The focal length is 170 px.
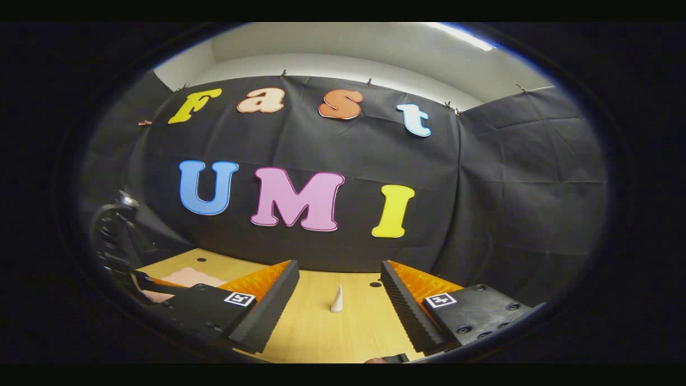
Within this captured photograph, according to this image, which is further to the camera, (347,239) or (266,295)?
(347,239)

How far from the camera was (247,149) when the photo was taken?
61.7 centimetres

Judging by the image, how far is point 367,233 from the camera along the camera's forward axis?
692mm

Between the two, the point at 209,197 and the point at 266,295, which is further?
the point at 209,197

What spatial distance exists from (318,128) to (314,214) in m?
0.402

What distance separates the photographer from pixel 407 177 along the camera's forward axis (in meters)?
0.702

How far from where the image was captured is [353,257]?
69.5 centimetres

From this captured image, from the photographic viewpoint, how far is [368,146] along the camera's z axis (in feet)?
2.211

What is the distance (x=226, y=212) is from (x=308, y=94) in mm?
723

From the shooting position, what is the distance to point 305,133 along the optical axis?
0.636 metres

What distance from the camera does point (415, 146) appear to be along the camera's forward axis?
2.301 feet

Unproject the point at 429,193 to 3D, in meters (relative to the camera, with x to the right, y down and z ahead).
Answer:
(0.405, -0.006, 0.719)

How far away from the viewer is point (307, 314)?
15.42 inches

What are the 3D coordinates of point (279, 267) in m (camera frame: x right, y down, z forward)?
(-0.054, 0.070, 0.122)

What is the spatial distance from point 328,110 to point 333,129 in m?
0.122

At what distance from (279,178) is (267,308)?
61.9 centimetres

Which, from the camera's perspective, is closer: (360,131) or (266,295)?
(266,295)
